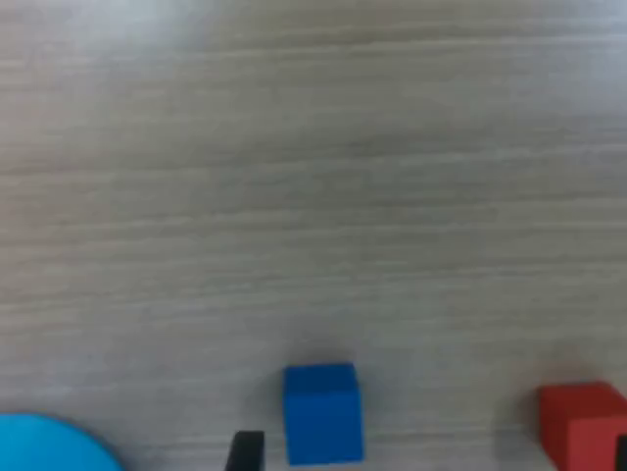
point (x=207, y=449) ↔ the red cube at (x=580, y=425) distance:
0.132 m
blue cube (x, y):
(x=322, y=413)
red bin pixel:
not in this picture
